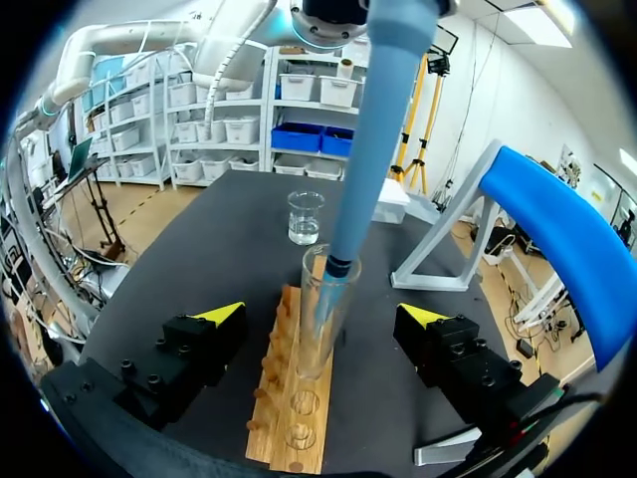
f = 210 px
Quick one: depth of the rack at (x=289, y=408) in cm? about 11 cm
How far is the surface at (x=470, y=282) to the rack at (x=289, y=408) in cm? about 41 cm
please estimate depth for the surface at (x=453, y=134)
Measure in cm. about 187 cm
